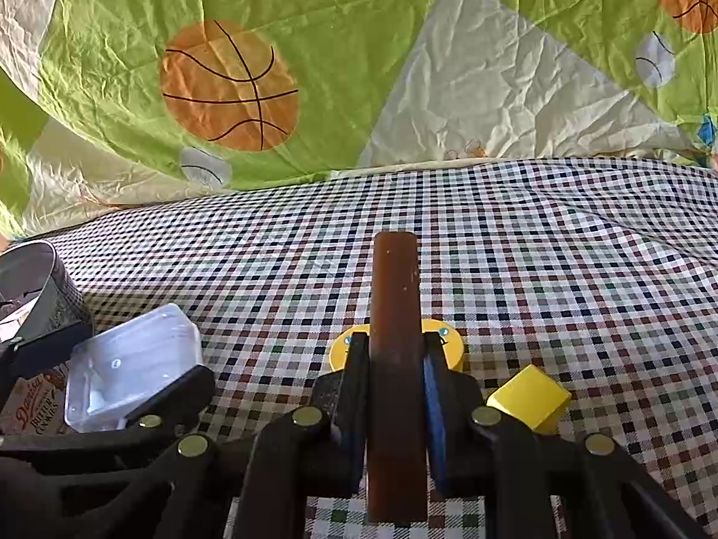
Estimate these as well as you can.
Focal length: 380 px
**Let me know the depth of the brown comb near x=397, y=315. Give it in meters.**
0.12 meters

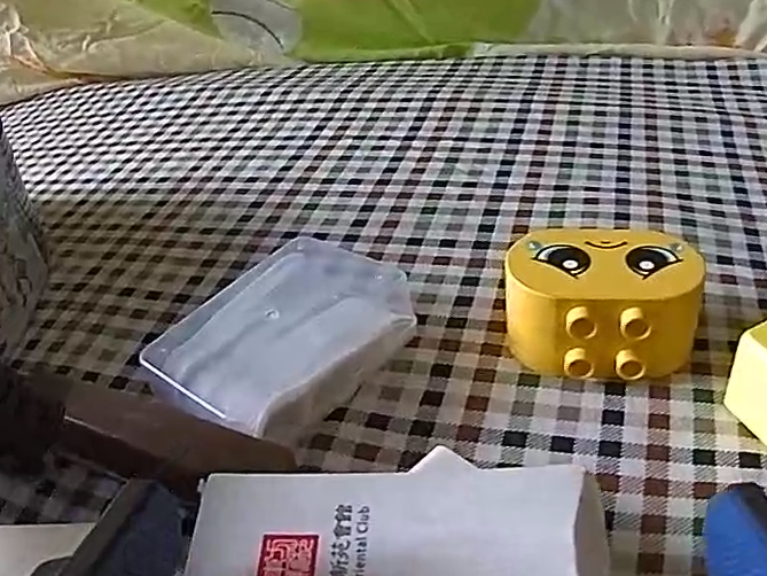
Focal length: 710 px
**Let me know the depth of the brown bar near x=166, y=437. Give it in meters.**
0.18 meters

